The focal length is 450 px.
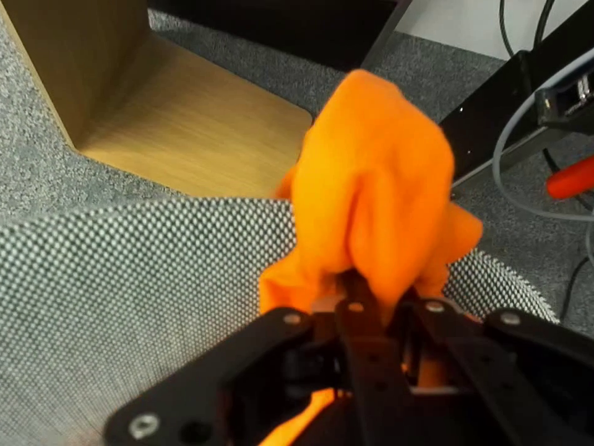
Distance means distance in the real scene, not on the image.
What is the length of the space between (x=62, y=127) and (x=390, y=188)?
981 mm

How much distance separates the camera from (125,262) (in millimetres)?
148

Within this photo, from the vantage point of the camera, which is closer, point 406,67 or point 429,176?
point 429,176

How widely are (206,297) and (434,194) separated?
8.8 cm

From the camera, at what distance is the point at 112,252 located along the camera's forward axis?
0.476 feet

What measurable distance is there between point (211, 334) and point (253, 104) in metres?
1.093

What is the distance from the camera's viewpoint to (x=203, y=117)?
1.170m

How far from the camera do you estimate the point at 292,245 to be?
0.165 meters

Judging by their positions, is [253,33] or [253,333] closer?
[253,333]

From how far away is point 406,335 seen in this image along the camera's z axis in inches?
5.53

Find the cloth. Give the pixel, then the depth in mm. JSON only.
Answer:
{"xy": [372, 179], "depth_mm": 142}

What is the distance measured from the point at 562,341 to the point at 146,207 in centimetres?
12.3

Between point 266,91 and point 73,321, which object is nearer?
point 73,321

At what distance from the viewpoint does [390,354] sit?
9.9 cm

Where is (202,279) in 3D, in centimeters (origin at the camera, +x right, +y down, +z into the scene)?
(-3.4, 2.0, 16.1)

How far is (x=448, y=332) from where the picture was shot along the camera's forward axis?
4.56 inches

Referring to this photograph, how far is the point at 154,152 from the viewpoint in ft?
3.658

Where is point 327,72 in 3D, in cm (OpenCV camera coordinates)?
(8.4, -42.5, 129.1)
